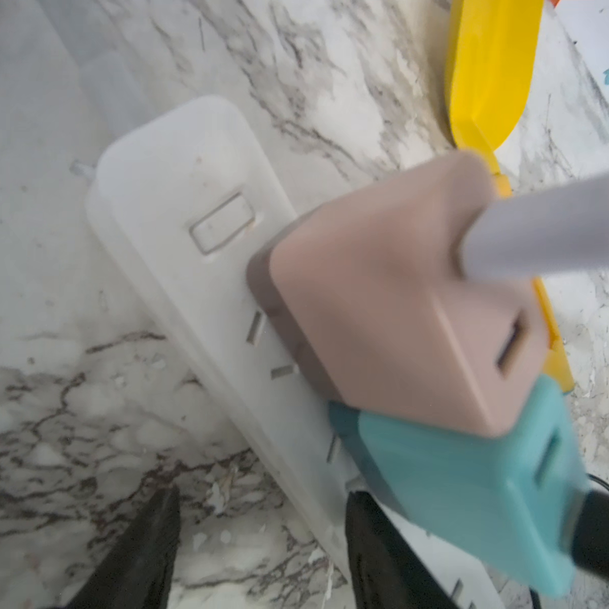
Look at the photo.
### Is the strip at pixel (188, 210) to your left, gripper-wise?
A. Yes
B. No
A.

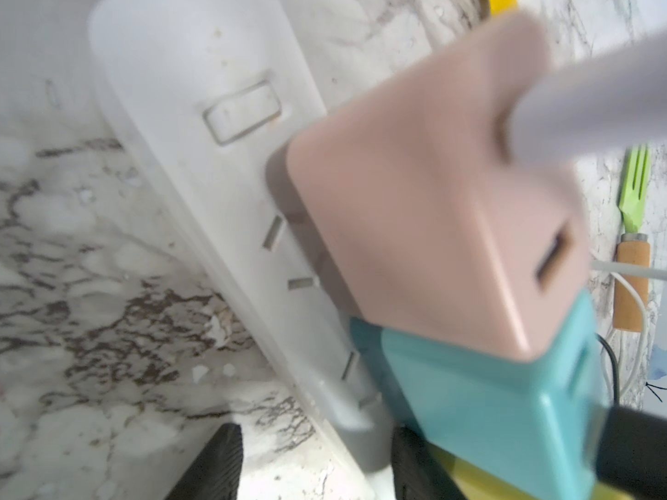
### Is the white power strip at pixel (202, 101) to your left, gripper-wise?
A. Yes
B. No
A.

